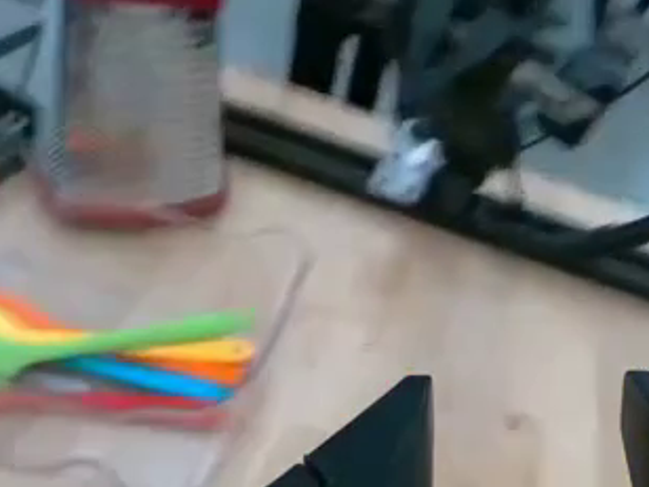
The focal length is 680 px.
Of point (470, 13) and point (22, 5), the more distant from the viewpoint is point (22, 5).
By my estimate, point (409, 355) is 0.552 m from the camera.
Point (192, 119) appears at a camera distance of 0.591 m.
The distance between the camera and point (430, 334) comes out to 0.573 m.
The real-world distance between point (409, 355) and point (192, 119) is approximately 0.261 m.
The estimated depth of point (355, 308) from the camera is 0.583 m.
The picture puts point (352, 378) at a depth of 0.523 m.
